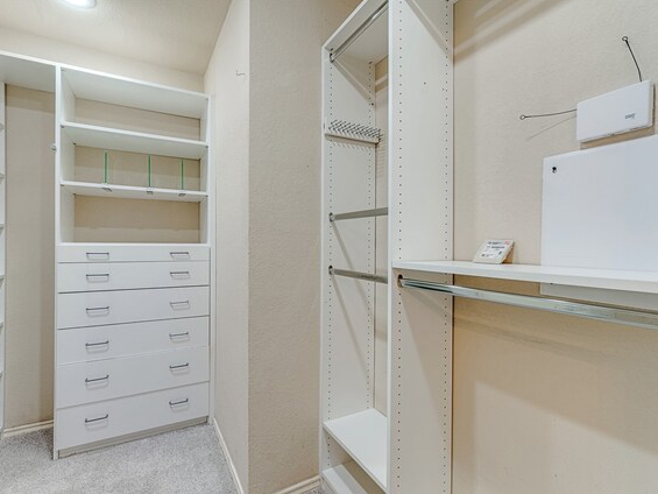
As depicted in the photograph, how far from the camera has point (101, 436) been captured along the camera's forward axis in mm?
1890

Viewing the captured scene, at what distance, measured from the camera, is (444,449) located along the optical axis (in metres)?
1.19

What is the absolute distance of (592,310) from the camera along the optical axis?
0.68 m

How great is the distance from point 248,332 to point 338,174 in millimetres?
849

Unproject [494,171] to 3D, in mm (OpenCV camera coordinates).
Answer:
(531, -242, 1069)

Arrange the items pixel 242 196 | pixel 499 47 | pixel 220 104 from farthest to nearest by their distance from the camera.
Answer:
pixel 220 104 > pixel 242 196 > pixel 499 47

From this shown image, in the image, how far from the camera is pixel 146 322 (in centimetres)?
201

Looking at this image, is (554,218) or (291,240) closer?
(554,218)

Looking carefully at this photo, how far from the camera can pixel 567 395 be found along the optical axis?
888 millimetres

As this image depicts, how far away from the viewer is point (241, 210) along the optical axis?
1.56m

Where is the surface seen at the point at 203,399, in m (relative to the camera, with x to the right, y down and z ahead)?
(-0.82, 0.99, 2.16)

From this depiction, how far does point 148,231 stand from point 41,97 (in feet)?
3.38

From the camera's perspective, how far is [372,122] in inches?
67.2

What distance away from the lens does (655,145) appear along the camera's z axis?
2.37 ft

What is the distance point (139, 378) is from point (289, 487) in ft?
3.64

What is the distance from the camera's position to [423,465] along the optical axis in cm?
115

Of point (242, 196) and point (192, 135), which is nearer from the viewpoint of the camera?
point (242, 196)

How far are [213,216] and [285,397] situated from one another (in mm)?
1244

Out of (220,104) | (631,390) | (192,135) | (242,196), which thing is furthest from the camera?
(192,135)

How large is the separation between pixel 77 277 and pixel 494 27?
227cm

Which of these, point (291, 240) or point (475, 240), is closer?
point (475, 240)

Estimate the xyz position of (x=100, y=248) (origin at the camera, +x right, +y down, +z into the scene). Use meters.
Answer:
(-1.31, 0.01, 1.89)

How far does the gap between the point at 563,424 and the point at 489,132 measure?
88 centimetres
